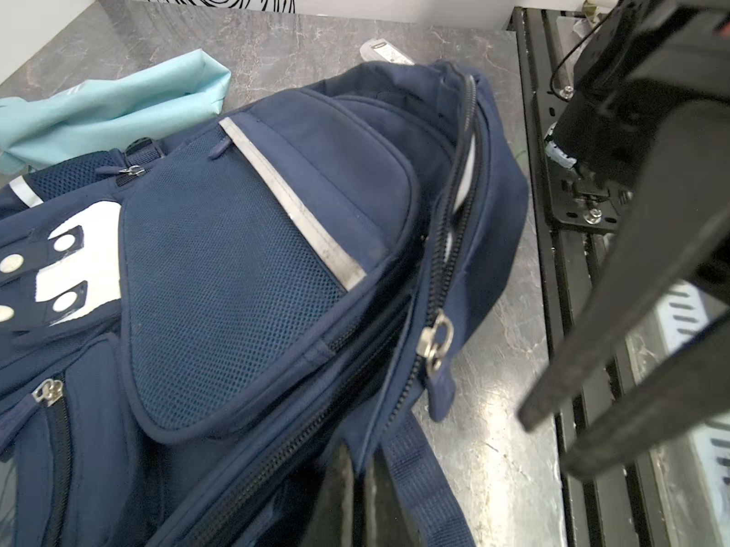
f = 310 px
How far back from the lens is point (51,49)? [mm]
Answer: 458 mm
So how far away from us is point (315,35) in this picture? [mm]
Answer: 472 mm
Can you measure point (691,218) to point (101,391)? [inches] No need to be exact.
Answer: 10 in
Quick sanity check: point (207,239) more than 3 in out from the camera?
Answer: yes
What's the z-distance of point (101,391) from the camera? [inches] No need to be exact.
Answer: 7 in
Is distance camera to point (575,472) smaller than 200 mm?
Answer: yes
